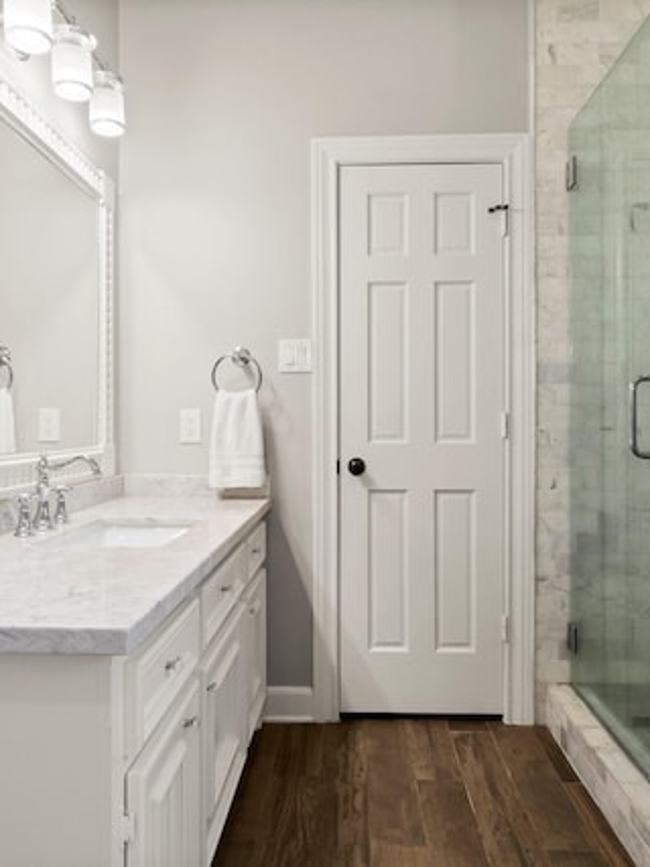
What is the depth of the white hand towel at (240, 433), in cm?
260.4
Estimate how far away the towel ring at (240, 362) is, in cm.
270.8
